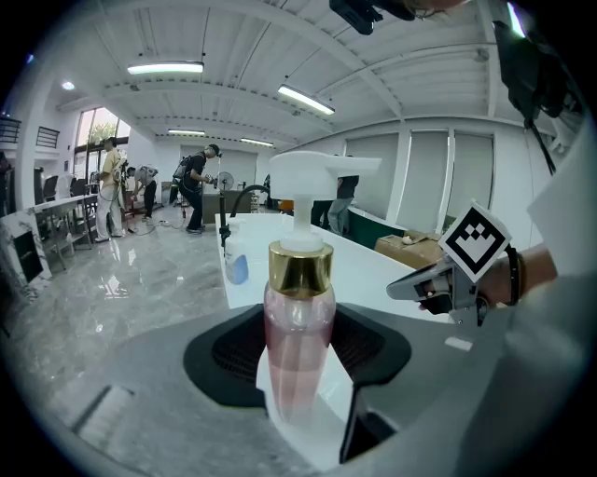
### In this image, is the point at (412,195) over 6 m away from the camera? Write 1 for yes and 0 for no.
0

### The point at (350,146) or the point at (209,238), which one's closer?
The point at (209,238)

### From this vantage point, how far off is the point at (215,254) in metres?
1.67 m

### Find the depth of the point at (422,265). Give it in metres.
1.15 m

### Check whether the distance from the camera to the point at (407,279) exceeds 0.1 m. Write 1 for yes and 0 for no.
1

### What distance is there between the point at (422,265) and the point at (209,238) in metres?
2.90 m

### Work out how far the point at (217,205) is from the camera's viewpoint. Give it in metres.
2.15 m

